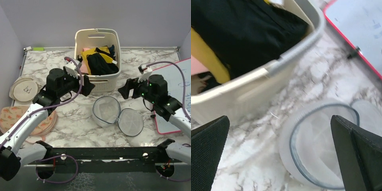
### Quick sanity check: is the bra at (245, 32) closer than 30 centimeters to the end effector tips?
yes

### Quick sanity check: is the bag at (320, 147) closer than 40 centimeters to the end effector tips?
yes

